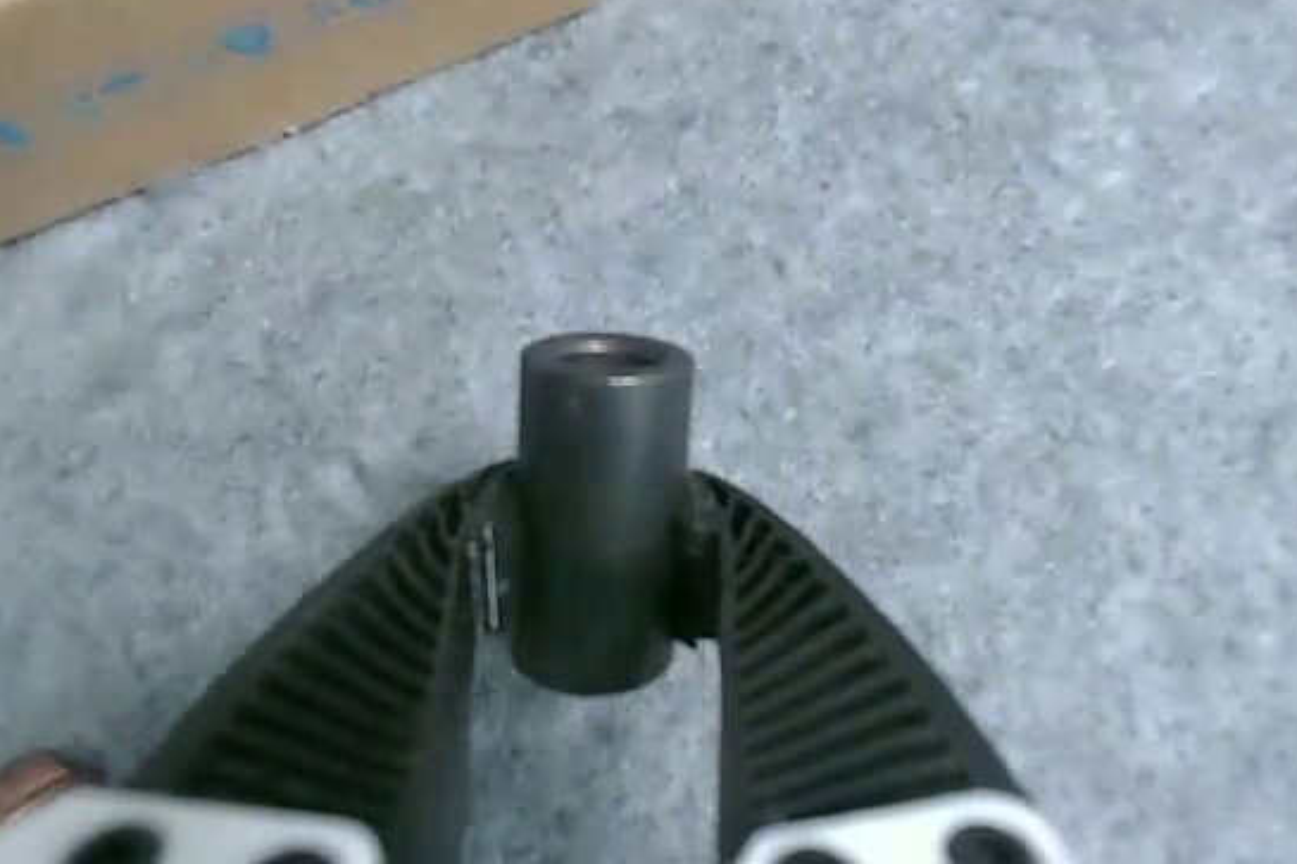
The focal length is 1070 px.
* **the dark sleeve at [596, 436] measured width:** 1.7 centimetres
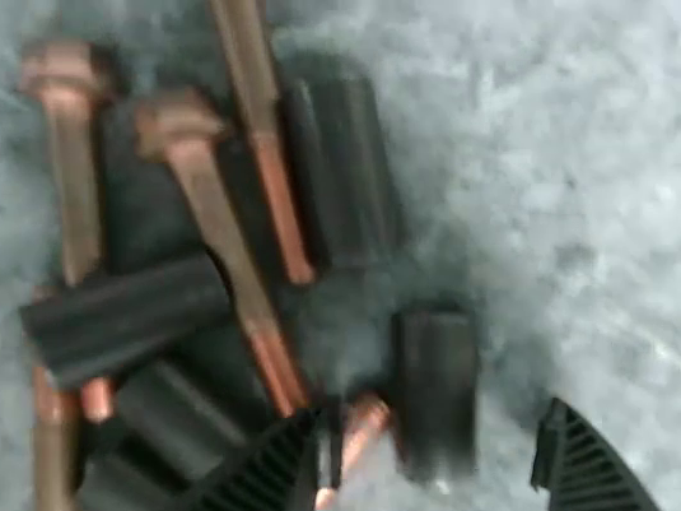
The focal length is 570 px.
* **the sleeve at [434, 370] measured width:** 1.9 centimetres
